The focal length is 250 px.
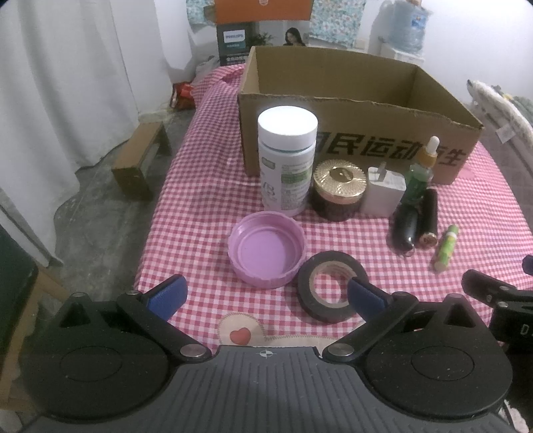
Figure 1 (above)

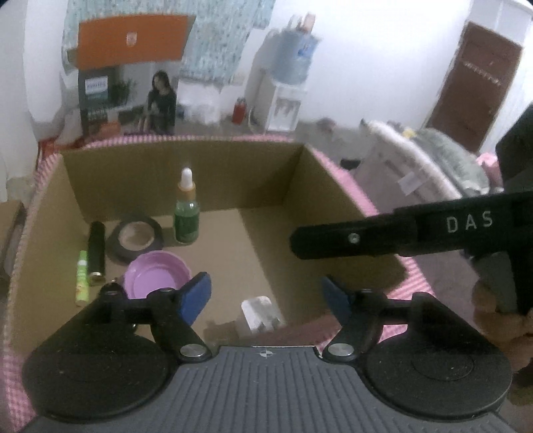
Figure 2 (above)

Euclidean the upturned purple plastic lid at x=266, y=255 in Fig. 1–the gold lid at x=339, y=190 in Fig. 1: 92 mm
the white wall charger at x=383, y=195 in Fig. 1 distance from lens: 236 mm
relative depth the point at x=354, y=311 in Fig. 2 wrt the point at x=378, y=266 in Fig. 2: -129 mm
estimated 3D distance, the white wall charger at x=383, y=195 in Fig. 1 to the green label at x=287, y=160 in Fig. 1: 110 mm
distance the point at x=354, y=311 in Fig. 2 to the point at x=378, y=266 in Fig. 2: 146 mm
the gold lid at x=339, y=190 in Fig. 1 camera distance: 231 mm
